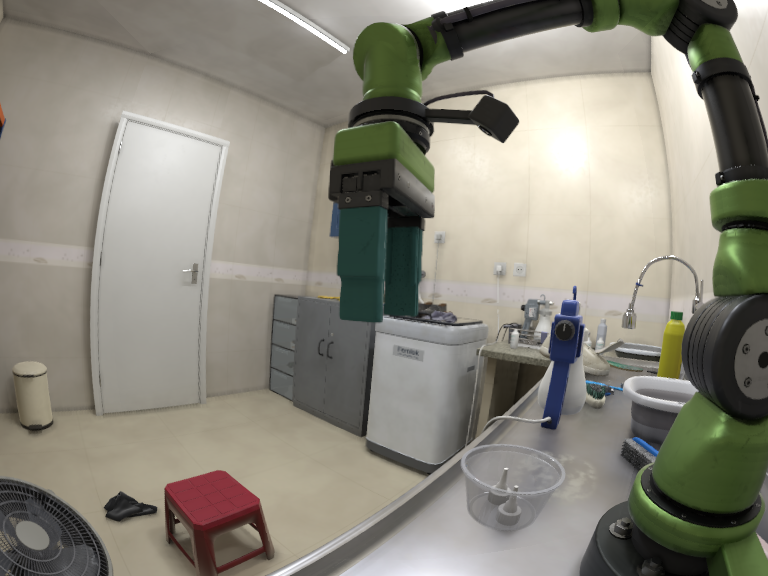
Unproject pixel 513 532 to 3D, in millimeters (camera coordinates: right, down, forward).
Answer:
(134, 252, 278)

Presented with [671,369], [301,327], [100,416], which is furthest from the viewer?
[301,327]

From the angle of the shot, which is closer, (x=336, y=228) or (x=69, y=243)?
(x=69, y=243)

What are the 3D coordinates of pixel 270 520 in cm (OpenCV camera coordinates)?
(-48.5, 99.3, 119.5)

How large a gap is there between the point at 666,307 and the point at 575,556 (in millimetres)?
1905

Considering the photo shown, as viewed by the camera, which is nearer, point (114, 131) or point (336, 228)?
point (114, 131)

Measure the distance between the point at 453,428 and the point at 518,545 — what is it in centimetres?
166.4

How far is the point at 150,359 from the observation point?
6.596 ft

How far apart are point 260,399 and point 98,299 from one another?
5.009 feet

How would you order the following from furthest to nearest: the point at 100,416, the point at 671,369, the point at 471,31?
1. the point at 100,416
2. the point at 671,369
3. the point at 471,31

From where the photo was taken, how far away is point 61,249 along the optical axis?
1.528 m

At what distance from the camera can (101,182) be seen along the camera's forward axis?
1701mm

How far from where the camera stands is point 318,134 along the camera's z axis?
3208mm

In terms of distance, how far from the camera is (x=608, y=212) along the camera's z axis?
5.674ft

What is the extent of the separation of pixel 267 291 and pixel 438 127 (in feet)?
6.501

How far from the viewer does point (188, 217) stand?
218.4 cm

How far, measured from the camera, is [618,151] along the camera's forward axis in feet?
5.494

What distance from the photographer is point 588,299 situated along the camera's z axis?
179.6cm

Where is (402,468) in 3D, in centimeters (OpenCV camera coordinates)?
(10.7, 104.4, 181.8)

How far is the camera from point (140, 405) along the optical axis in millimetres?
1935

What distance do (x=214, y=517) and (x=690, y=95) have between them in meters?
2.239

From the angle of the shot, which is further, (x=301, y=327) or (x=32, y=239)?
(x=301, y=327)

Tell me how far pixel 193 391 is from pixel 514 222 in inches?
102.31
